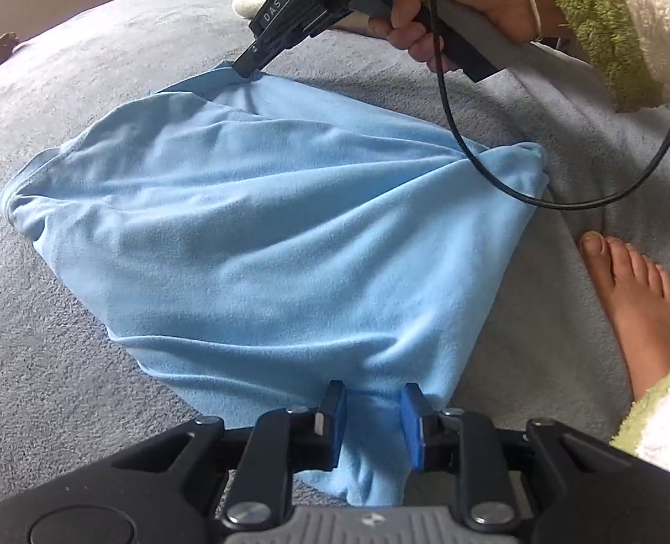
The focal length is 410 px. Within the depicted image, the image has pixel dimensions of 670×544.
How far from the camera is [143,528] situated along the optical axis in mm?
50

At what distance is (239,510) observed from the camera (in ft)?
0.189

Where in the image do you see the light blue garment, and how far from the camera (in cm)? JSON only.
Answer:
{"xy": [269, 251], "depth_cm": 18.0}

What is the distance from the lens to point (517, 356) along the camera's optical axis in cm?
18.6

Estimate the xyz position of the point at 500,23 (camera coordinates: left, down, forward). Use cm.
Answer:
(-10.8, -17.0, 22.5)

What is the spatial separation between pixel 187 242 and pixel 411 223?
10.2 centimetres

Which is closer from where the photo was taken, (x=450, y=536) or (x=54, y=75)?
(x=450, y=536)

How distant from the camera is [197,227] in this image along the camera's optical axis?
181mm

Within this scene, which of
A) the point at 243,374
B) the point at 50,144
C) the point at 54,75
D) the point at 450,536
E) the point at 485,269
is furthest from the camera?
the point at 54,75

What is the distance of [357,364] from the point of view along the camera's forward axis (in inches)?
5.82

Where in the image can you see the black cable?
[561, 206]

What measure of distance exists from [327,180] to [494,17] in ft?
0.556

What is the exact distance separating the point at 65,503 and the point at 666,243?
40.2 cm

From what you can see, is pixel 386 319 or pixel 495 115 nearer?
pixel 386 319

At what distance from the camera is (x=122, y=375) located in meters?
0.160

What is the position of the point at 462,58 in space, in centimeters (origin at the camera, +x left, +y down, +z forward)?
(-8.2, -14.4, 24.0)

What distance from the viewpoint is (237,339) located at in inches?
6.16

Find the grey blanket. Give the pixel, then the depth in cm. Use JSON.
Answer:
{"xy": [37, 361], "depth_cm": 15.5}

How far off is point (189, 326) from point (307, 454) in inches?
3.37

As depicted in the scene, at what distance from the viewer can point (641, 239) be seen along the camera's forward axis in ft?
0.887
